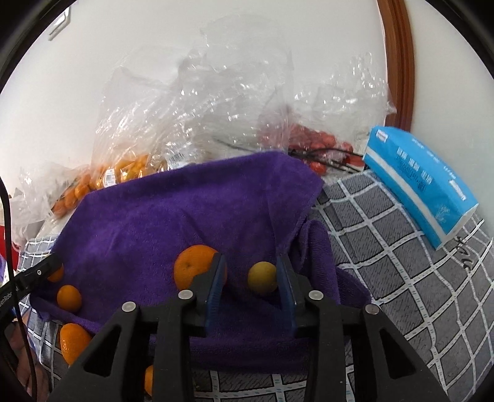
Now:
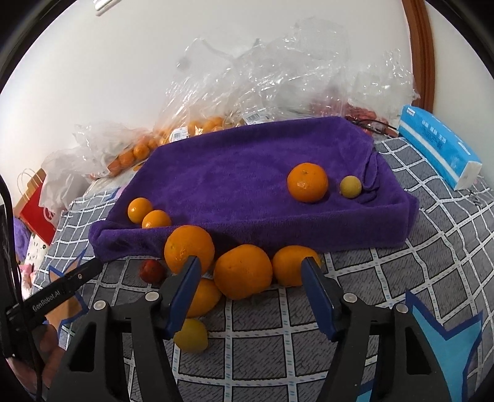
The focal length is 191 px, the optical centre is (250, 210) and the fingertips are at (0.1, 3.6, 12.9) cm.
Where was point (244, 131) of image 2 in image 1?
[160, 179]
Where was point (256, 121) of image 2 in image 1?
[179, 161]
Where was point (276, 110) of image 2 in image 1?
[205, 144]
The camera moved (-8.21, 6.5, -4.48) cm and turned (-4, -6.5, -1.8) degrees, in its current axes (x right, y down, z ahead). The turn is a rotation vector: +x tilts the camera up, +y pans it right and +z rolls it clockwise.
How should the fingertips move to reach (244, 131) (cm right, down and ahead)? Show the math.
In image 1: (160, 179)
Lens distortion: too large to triangulate
Depth by eye ≈ 28.7 cm
Right of the camera ≈ -0.9 cm
Down from the camera ≈ -12.6 cm
Offset = (right, down, depth) - fingertips = (-0.9, -12.6, 28.7) - (0.1, 3.6, 12.9) = (-1.0, -16.2, 15.8) cm
Between the fingers? no
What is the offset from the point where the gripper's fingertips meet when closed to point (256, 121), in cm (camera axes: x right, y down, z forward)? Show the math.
In image 1: (179, 161)
Lens distortion: too large to triangulate
Depth by eye ≈ 30.7 cm
Right of the camera ≈ 1.1 cm
Down from the camera ≈ -15.6 cm
Offset = (right, down, depth) - fingertips = (1.1, -15.6, 30.7) - (0.1, 3.6, 12.9) = (1.0, -19.2, 17.8) cm
Between the fingers? no
